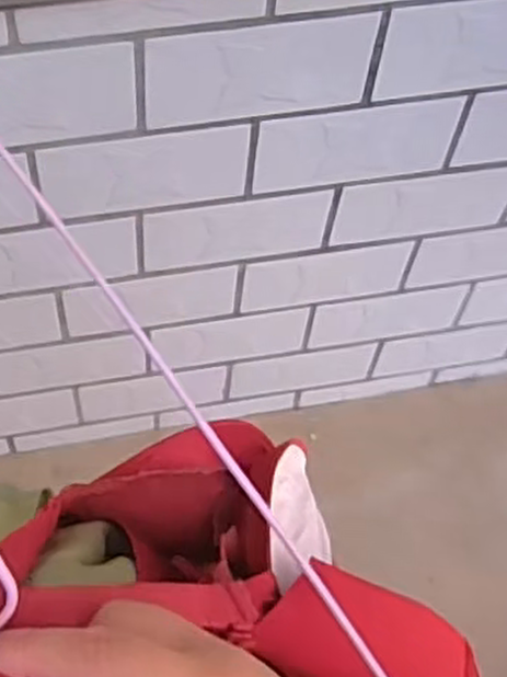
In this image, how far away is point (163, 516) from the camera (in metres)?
0.44

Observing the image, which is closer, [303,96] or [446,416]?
[303,96]

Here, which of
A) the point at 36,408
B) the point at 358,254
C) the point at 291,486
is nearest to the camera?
the point at 291,486

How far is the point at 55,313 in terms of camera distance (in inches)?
47.95

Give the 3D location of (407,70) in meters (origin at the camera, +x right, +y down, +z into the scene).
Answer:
(0.180, -0.315, 0.968)

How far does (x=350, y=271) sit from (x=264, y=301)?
0.14 metres

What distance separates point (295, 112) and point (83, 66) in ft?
0.90

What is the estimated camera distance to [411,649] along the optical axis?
1.396 feet

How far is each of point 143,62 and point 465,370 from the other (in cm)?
102.1

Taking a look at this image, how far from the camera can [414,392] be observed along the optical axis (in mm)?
1729

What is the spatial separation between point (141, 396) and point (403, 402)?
0.57 metres

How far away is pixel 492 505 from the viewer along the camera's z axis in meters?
1.58

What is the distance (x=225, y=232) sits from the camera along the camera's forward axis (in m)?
1.13

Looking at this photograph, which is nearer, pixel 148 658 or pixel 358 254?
pixel 148 658

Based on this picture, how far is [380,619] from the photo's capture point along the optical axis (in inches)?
16.36

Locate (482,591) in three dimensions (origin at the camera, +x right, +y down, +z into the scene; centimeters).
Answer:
(38.4, 42.4, 152.3)

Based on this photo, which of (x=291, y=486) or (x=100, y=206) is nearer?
(x=291, y=486)

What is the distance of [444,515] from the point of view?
63.45 inches

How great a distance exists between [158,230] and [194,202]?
0.222 ft

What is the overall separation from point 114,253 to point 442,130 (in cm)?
45.8

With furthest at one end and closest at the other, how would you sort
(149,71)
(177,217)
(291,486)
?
(177,217) > (149,71) > (291,486)

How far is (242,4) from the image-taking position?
0.82 meters

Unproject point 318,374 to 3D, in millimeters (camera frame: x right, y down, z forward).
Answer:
(115, 61, 1553)
